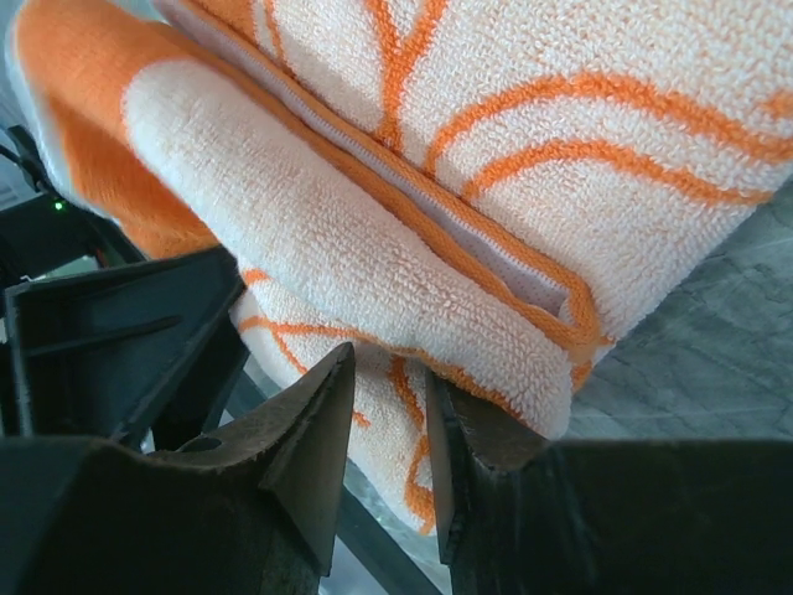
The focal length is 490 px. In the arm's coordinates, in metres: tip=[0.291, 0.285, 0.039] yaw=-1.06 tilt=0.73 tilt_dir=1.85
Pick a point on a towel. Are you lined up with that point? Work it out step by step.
Towel: at (464, 189)
Going straight down, the gripper lands at: (388, 355)
Error right in the picture ≈ 0.014 m
Error up in the picture ≈ 0.055 m
Picture right, in the arm's axes = (cos(yaw), sin(yaw)) = (cos(-1.06), sin(-1.06)) = (0.489, -0.872)
Picture up, in the arm's axes = (-sin(yaw), cos(yaw)) = (0.872, 0.489)
Move = error right * picture right + error up * picture up = 0.014 * (0.489, -0.872) + 0.055 * (0.872, 0.489) = (0.055, 0.015) m
New position = tip + move = (0.291, 0.285) + (0.055, 0.015) = (0.346, 0.300) m
Length of the move = sqrt(0.055^2 + 0.015^2) = 0.057 m
Lined up (within 0.02 m)? 0.057 >= 0.02, so no
